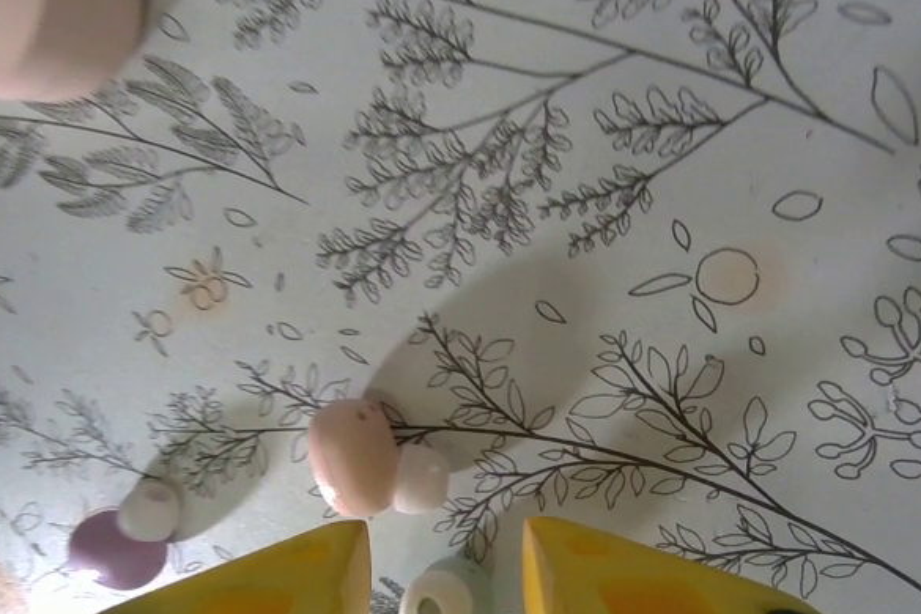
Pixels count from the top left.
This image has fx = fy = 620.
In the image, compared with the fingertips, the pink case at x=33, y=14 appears higher.
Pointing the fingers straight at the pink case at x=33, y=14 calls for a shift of 6 cm to the left and 7 cm up.
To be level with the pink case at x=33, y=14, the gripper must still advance 3 cm.
